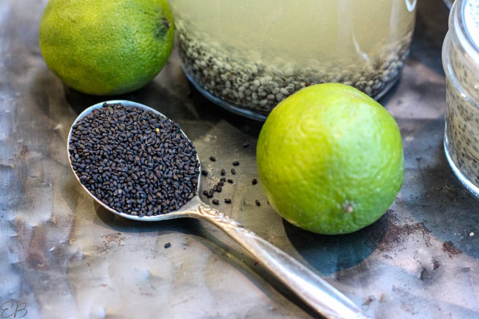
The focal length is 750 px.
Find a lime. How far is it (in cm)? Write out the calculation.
Pixel: (330, 159)
Edge pixels: (304, 89), (357, 229)
Span in the image = √((357 - 304)² + (229 - 89)²) = 150 px
True span ≈ 5.0 cm
Depth = focal length · true span / span in the image = 750 · 5.0 / 150 = 25.0 cm
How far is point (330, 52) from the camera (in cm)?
28.1
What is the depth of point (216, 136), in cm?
31.4
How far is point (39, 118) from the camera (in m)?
0.32
